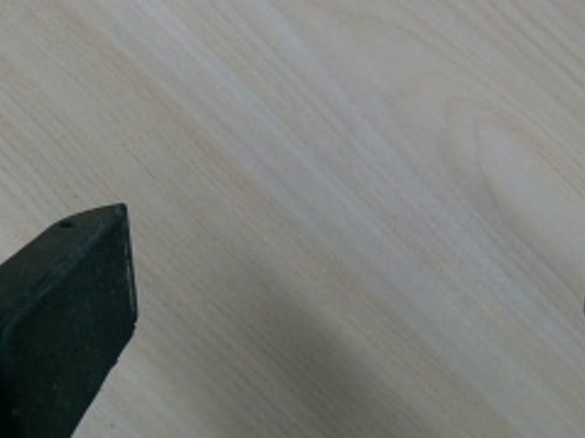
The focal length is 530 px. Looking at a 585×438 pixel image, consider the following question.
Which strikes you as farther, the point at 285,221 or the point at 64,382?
the point at 285,221

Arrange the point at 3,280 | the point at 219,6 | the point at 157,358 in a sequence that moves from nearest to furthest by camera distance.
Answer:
the point at 3,280
the point at 157,358
the point at 219,6

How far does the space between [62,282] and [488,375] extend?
13.7 cm

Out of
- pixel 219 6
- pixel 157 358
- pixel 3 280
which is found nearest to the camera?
pixel 3 280

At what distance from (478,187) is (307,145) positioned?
0.196 feet

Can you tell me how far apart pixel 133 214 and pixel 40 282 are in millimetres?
89

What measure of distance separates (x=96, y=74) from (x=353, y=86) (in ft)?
0.267

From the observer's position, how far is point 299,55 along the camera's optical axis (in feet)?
0.572

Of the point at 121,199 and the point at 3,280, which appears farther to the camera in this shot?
the point at 121,199

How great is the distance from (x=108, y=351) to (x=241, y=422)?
0.074 meters

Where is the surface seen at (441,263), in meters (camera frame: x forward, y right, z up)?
(0.170, 0.048, -0.014)

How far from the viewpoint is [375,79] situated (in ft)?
0.581

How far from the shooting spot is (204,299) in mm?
157

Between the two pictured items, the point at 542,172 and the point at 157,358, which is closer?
the point at 157,358

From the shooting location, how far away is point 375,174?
6.75 inches

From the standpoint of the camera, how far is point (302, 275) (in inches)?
6.39

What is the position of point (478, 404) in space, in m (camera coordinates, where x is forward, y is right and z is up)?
(0.164, 0.058, -0.057)

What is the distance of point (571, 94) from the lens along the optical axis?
0.619 ft

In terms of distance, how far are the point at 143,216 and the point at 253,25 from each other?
0.236 ft

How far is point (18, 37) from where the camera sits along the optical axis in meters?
0.161

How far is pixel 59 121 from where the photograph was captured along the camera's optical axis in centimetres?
15.9

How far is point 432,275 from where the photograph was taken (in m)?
0.169

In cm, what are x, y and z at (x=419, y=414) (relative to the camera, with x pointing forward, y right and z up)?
(16.1, 3.9, -5.9)
